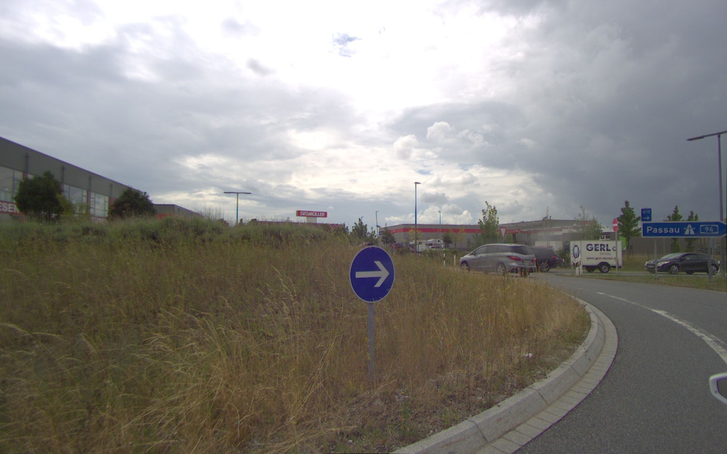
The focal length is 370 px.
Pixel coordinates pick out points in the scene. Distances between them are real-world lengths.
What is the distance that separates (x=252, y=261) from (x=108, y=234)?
3.51m

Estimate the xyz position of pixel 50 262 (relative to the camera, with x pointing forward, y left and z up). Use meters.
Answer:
(5.16, 4.37, -0.44)

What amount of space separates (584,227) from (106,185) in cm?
6874

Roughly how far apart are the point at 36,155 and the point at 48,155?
220 cm

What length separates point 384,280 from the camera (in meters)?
4.20

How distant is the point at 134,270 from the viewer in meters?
5.49

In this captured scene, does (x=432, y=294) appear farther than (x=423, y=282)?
No

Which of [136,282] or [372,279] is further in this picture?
[136,282]

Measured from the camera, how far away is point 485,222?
140 feet

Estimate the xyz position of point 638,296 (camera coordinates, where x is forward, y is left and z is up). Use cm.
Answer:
(1031, -754, -177)

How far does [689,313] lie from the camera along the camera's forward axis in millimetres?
7760

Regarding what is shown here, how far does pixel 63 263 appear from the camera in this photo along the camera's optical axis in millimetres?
5474

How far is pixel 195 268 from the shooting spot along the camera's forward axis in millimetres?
6601

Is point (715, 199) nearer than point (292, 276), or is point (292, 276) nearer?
point (292, 276)

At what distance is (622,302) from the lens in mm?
8973

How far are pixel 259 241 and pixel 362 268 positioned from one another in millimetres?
5619

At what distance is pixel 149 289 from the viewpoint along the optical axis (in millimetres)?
5427

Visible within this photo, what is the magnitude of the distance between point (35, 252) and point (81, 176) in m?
57.3

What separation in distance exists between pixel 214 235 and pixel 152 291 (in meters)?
3.13

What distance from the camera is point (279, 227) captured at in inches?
400

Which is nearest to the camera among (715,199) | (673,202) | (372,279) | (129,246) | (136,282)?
(372,279)

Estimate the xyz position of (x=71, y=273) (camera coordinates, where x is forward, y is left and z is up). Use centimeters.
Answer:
(539, 426, -61)

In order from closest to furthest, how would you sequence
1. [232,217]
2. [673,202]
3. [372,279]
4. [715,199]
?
[372,279], [232,217], [715,199], [673,202]
